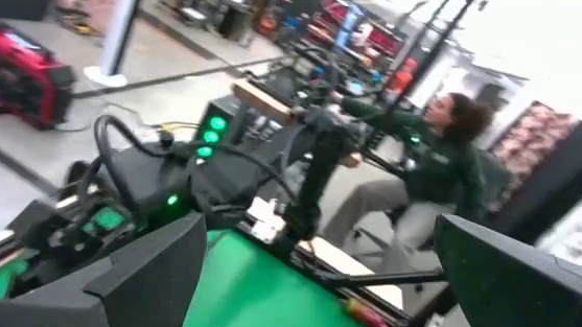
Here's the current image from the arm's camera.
- extra depth of the surface at x=90, y=102 over the surface at x=322, y=118: 1.95 m
- the surface at x=84, y=0 / the surface at x=163, y=80 distance: 1.57 m
- camera-to-surface at x=560, y=307 distance: 0.06 m
